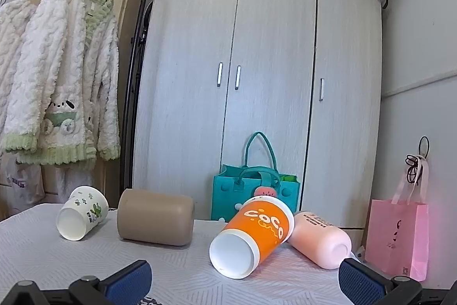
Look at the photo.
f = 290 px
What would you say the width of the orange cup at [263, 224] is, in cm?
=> The orange cup at [263, 224] measures 6.4 centimeters across.
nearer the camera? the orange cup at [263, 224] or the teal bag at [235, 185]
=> In this photo, of the orange cup at [263, 224] and the teal bag at [235, 185], the one closer to the camera is the orange cup.
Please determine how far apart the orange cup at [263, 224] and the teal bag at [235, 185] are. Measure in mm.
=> Going straight from the orange cup at [263, 224] to the teal bag at [235, 185] covers 590 millimeters.
